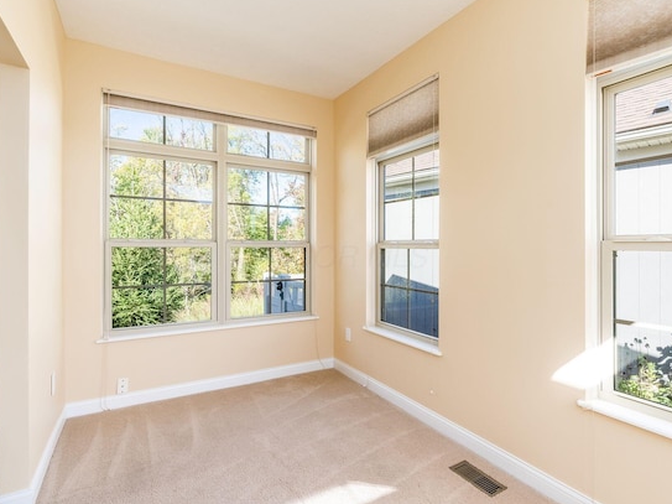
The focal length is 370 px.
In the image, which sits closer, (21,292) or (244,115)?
(21,292)

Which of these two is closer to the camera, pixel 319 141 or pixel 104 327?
pixel 104 327

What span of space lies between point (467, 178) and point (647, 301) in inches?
46.8

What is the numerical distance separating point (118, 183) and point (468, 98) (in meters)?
2.81

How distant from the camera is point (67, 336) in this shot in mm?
2869

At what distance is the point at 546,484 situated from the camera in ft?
6.16

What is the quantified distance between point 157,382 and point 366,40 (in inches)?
129

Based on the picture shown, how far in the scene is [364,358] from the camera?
3460 mm

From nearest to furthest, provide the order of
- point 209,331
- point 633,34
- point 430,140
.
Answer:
point 633,34, point 430,140, point 209,331

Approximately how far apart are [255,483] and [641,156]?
257 cm

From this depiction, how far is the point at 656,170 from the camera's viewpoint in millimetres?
1609

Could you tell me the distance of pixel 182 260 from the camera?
335 centimetres

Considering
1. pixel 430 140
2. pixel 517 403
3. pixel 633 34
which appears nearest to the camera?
pixel 633 34

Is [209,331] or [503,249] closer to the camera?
[503,249]

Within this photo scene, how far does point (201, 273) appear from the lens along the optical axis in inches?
135

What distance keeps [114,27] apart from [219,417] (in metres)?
2.98

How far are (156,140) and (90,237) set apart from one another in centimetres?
97

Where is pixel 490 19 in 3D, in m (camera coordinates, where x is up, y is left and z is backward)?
(1.42, -0.94, -2.22)

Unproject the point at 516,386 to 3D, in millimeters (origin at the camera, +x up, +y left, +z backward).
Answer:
(-779, -1044, -2072)

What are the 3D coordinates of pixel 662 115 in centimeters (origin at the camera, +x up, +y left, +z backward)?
(61, -146, -159)

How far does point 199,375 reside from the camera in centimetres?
335

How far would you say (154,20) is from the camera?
264 cm

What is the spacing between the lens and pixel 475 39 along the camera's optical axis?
2.32 m
